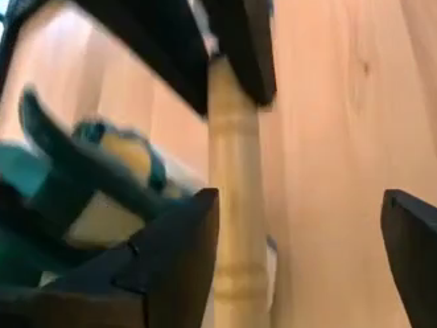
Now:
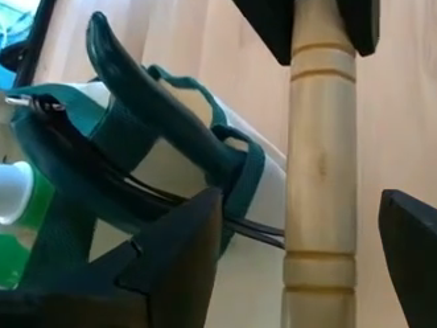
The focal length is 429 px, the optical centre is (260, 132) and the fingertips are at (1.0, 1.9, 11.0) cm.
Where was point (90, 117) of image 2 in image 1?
[35, 176]
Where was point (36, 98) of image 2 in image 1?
out of view
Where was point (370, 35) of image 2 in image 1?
[265, 95]
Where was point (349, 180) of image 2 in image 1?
[258, 215]
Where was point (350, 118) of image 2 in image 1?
[254, 165]
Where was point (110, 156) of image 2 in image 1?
[47, 215]
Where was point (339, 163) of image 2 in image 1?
[247, 202]
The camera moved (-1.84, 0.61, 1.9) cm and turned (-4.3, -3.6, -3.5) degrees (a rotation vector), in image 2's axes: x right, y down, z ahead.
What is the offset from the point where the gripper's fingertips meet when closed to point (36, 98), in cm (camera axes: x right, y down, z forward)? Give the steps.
In image 1: out of view, so can't triangulate
Depth by eye ≈ 12.1 cm
Right of the camera = (x − centre x) × depth / focal length = (36 − 260) × 12.1 / 429 = -6.3 cm
Down from the camera = (y − centre y) × depth / focal length = (98 − 132) × 12.1 / 429 = -1.0 cm
Offset = (right, down, depth) − fingertips = (-6.3, -1.0, 12.1) − (1.0, 1.9, 11.0) = (-7.3, -2.9, 1.1) cm
Between the fingers? no
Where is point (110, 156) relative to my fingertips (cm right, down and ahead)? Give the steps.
In image 1: (47, 215)
Lens distortion: small
Corrected for the turn = (47, 215) rotated by (4.3, 3.6, 3.5) degrees = (78, 168)
Shift in x = 78 − 110 = -32 px
Pixels from centre = 78 − 260 = -182 px
Depth = (focal length × move right − pixels from centre × move ahead) / shift = (429 × (-1.84) − (-182) × 1.9) / (-32) = (-789.36 − (-345.8)) / (-32) = -443.56 / (-32) = 13.9 cm
Right of the camera = (x − centre x) × depth / focal length = (110 − 260) × 13.9 / 429 = -4.9 cm
Down from the camera = (y − centre y) × depth / focal length = (156 − 132) × 13.9 / 429 = 0.8 cm
Offset = (right, down, depth) − fingertips = (-4.9, 0.8, 13.9) − (1.0, 1.9, 11.0) = (-5.9, -1.1, 2.9) cm
Between the fingers? no
